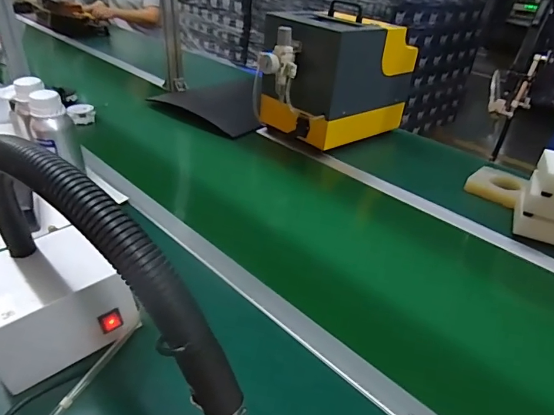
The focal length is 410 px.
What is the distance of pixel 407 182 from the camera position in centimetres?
95.3

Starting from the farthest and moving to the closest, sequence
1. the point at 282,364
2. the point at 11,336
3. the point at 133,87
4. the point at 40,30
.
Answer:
the point at 133,87
the point at 40,30
the point at 282,364
the point at 11,336

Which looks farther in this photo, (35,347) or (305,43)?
(305,43)

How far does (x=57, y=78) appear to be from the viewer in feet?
7.729

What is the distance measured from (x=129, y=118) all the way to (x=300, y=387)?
237.4 centimetres

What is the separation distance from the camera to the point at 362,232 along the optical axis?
1084 millimetres

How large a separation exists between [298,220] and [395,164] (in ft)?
0.953

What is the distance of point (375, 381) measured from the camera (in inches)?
18.92

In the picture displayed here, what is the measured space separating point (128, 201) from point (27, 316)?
388mm

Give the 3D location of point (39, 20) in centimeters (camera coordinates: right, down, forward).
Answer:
(-115.8, -90.4, 214.6)

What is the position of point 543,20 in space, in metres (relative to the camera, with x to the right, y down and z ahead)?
(0.518, -0.360, 0.823)

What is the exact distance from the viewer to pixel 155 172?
144.7 cm

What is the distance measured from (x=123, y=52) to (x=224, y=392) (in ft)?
7.631

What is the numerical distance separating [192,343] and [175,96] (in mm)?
1173

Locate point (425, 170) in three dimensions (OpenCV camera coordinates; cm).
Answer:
(35.1, -8.5, 97.2)

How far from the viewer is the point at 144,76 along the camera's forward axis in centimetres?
240.8

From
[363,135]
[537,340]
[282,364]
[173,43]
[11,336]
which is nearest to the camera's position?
[11,336]

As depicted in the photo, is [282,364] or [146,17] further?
[146,17]

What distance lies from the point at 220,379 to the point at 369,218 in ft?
2.783

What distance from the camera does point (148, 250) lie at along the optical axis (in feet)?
0.849

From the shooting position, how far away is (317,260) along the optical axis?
109.2 centimetres

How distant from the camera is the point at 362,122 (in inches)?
42.14
